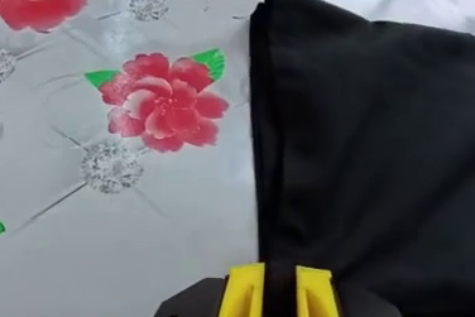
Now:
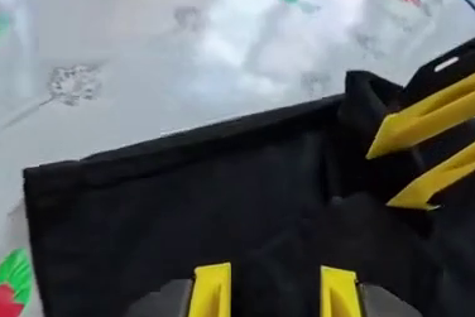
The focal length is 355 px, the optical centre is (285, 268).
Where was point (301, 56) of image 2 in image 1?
[423, 16]
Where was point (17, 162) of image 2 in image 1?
[225, 3]
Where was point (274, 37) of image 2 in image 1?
out of view
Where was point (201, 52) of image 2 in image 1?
out of view
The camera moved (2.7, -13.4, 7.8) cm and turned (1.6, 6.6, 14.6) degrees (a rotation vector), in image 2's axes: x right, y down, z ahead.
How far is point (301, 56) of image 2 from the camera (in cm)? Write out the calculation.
In image 1: (423, 16)
Lens distortion: too large to triangulate
Depth ≈ 30.9 cm
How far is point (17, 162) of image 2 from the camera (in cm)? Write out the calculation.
In image 1: (225, 3)
Lens distortion: too large to triangulate
Depth ≈ 17.5 cm
